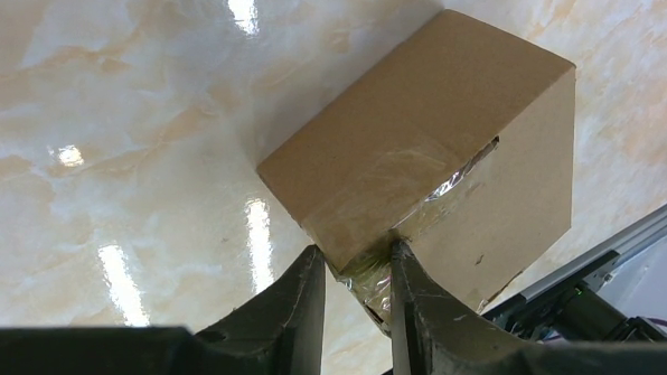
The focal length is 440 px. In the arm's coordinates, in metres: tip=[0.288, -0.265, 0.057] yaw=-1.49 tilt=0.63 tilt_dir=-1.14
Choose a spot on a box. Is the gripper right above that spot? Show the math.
Box: pixel (467, 101)
Spot straight below the gripper: (355, 253)
Gap right in the picture ≈ 0.048 m
Gap up in the picture ≈ 0.042 m
Picture right, in the arm's axes = (cos(yaw), sin(yaw)) = (cos(-1.49), sin(-1.49)) = (0.081, -0.997)
Picture up, in the arm's axes = (-sin(yaw), cos(yaw)) = (0.997, 0.081)
Move = gap right * picture right + gap up * picture up = 0.048 * (0.081, -0.997) + 0.042 * (0.997, 0.081) = (0.046, -0.044) m
New position = tip + move = (0.288, -0.265) + (0.046, -0.044) = (0.334, -0.309) m
Length of the move = sqrt(0.046^2 + (-0.044)^2) = 0.064 m
Lined up (within 0.02 m)? 0.064 >= 0.02, so no
